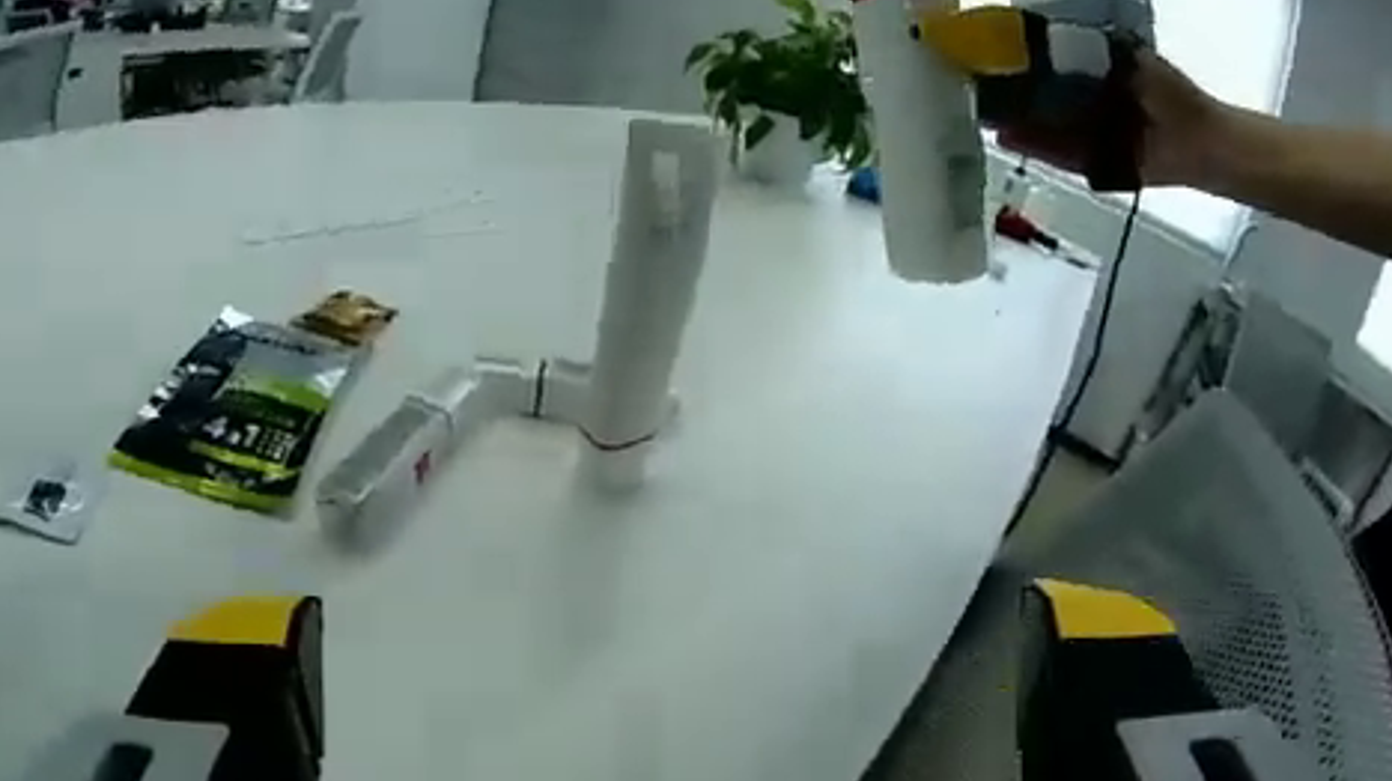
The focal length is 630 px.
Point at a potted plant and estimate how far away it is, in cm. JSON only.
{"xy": [785, 99], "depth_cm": 101.6}
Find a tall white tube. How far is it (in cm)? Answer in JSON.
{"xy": [672, 168], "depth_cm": 25.2}
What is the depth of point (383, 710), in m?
0.178
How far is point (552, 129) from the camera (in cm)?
112.6
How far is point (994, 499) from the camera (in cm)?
38.6
